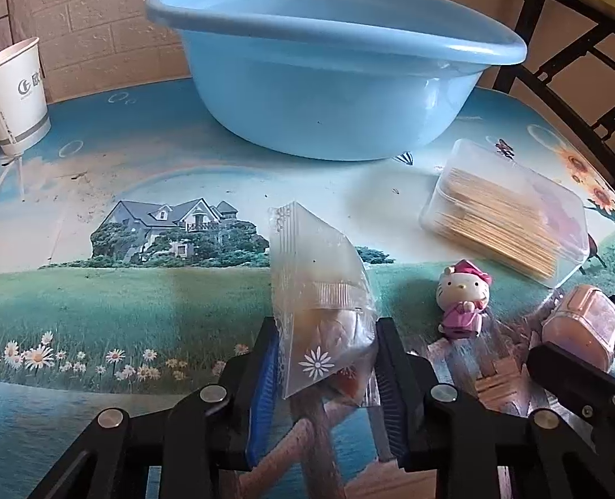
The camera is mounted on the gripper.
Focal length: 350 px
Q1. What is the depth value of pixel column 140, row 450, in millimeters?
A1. About 66 millimeters from the camera.

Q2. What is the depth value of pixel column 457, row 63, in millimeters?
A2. About 130 millimeters from the camera.

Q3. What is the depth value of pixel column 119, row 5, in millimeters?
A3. About 492 millimeters from the camera.

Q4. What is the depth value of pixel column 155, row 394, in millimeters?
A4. About 114 millimeters from the camera.

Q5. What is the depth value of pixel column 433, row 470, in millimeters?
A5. About 101 millimeters from the camera.

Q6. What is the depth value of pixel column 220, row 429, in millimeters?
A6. About 72 millimeters from the camera.

